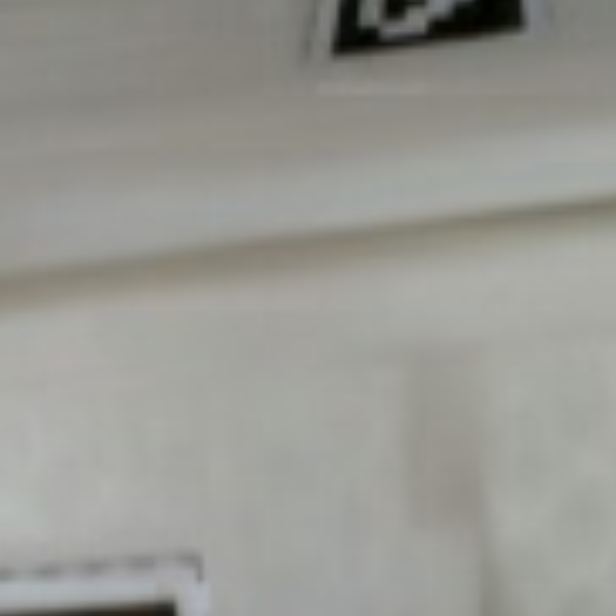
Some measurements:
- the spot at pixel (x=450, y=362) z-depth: 9.4 cm.
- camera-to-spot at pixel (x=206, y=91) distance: 10.4 cm.
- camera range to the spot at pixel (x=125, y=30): 11.8 cm.
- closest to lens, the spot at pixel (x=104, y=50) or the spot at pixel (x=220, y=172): The spot at pixel (x=220, y=172).
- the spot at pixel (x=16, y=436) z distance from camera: 10.1 cm.
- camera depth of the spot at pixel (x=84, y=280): 9.6 cm.
